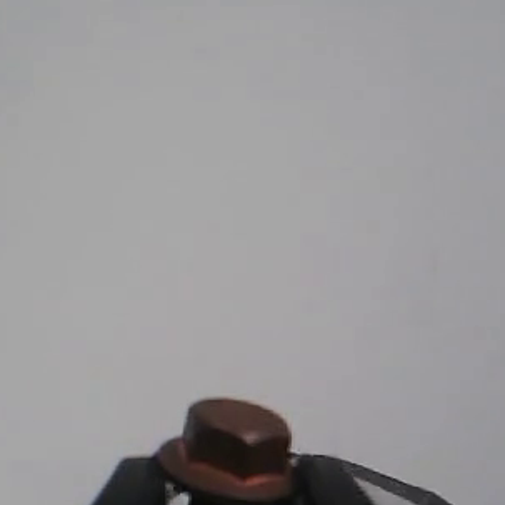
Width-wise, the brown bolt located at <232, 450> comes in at 0.015 metres.
